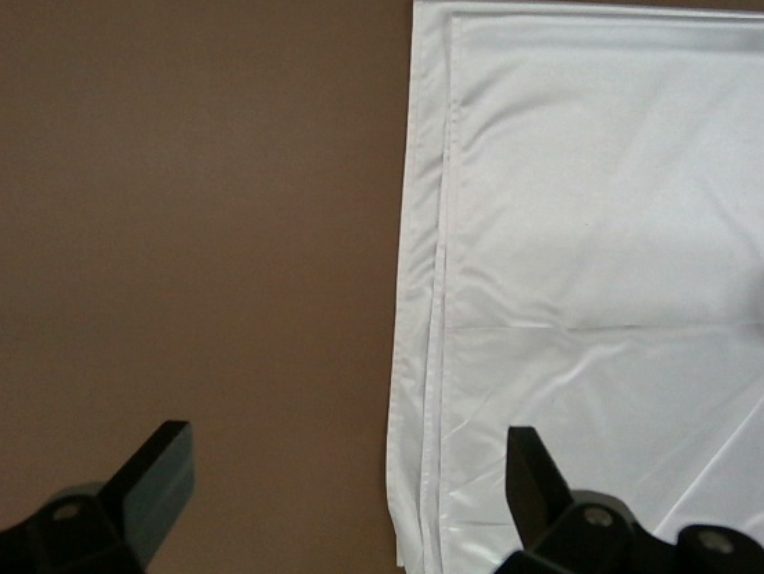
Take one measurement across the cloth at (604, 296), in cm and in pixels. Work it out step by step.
Physical size ≈ 56.9 cm
Opposite edges: (604, 7), (604, 491)
Size in pixels = 491 − 7 = 484 px
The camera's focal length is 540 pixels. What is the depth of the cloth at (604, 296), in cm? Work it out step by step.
Depth = focal length × physical size / size in pixels = 540 × 56.9 / 484 = 63.5 cm
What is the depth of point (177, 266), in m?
0.627
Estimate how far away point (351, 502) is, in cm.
65.7
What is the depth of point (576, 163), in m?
0.609
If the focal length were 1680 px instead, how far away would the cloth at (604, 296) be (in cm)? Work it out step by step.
Depth = focal length × physical size / size in pixels = 1680 × 56.9 / 484 = 197.5 cm
